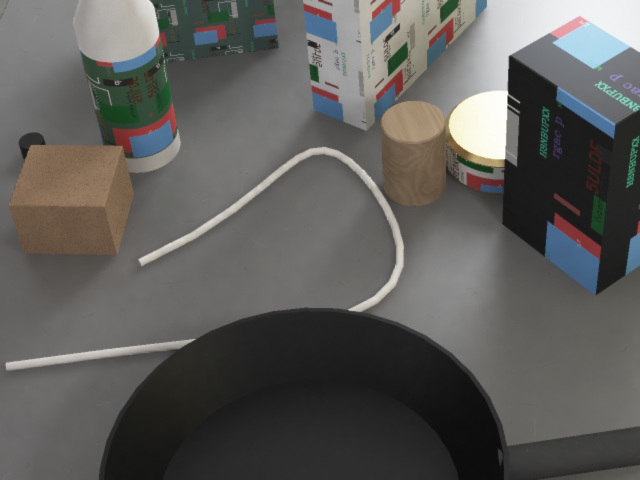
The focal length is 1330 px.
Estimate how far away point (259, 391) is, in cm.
86.6
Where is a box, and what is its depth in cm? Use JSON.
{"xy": [72, 199], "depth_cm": 93.9}
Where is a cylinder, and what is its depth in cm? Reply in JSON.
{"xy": [413, 153], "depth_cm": 94.3}
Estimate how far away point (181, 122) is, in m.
1.068
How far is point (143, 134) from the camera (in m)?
1.003
